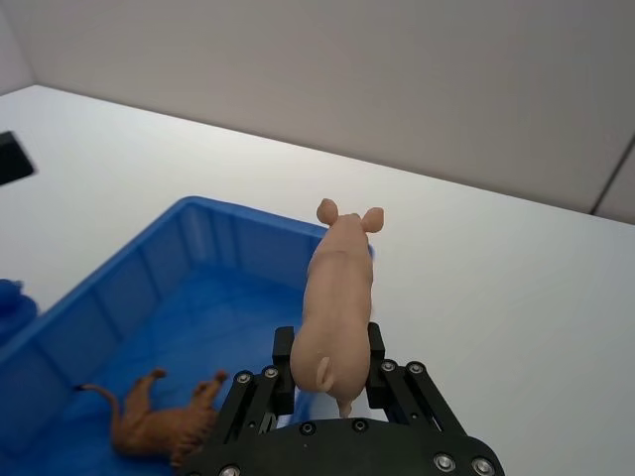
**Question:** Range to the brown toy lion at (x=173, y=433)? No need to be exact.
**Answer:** It's about 229 mm away.

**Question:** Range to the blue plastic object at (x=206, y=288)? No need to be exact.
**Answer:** Depth: 356 mm.

